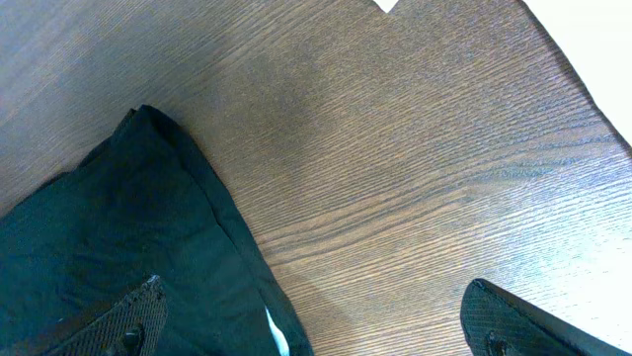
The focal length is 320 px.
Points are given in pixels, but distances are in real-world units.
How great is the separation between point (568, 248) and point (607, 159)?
0.057 metres

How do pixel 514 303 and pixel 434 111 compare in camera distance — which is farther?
pixel 434 111

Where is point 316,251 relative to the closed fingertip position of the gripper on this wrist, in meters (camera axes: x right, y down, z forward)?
(0.003, 0.024, 0.158)

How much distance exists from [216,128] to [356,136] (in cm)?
12.7

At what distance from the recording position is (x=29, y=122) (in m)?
0.376

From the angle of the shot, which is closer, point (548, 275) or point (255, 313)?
point (548, 275)

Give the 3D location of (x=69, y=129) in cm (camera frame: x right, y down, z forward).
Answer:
(-27.0, -5.3, 35.2)

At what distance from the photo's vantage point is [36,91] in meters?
0.371

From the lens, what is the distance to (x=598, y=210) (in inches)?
7.47

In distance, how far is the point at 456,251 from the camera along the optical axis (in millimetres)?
218

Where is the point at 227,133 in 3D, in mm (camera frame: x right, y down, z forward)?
(-75, -38, 279)

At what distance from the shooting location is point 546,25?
19.1 centimetres

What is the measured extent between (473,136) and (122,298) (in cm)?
21.1

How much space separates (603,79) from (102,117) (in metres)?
0.415

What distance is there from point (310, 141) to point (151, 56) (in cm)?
18.6

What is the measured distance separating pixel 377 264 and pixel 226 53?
0.705 ft

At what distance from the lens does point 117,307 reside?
0.073 metres

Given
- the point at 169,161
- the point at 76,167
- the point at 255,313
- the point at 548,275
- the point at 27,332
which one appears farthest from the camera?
the point at 27,332

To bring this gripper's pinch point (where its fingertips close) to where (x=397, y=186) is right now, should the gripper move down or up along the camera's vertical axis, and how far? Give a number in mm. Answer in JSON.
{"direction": "up", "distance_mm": 28}

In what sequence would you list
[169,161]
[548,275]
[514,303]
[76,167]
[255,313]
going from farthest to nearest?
[76,167] > [169,161] > [255,313] > [548,275] > [514,303]

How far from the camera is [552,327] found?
0.064 m

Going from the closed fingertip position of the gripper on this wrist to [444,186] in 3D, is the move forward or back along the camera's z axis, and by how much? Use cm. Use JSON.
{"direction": "forward", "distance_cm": 12.4}

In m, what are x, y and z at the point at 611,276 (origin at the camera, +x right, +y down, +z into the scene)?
(0.177, 0.059, 0.189)

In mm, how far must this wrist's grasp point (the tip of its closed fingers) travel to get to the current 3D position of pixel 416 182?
153

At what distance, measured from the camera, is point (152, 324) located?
88 millimetres

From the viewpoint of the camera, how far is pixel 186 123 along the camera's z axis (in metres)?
0.295

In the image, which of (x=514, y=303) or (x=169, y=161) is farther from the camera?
(x=169, y=161)
